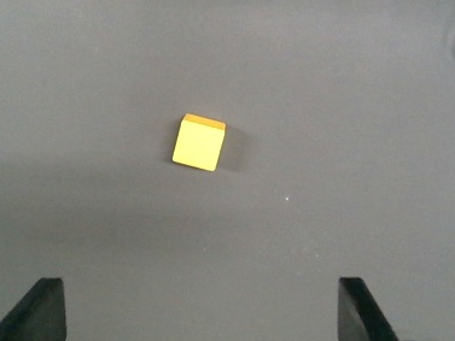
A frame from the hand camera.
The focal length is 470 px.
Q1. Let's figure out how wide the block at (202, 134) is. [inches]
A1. 2.0 inches

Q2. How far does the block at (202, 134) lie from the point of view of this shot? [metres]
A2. 0.526 metres

